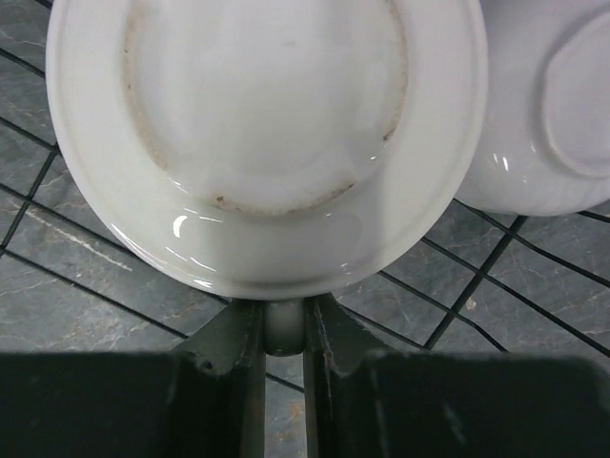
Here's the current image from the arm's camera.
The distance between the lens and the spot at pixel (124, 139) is 3.5 in.
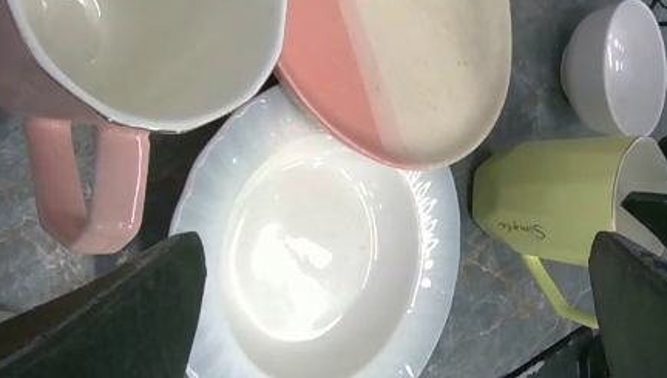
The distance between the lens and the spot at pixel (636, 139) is 14.6 in.
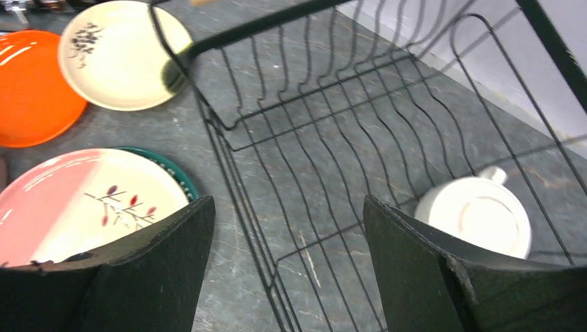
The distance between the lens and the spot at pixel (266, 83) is 15.7 in.
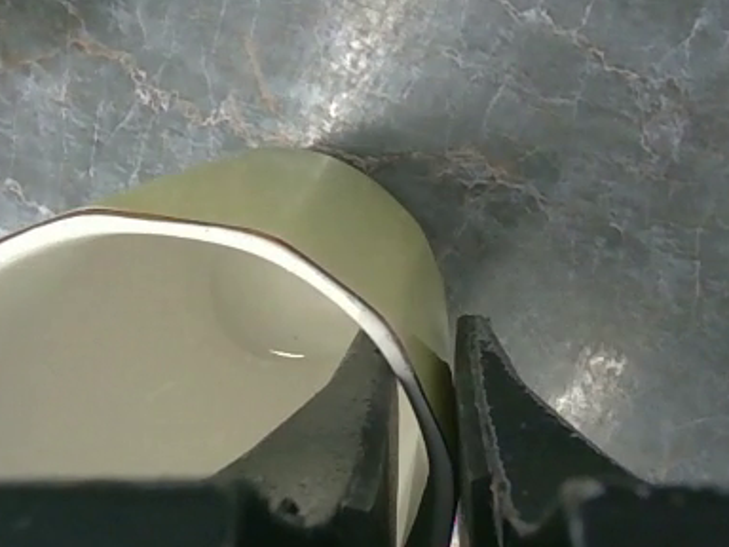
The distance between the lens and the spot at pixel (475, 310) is 8.7 in.
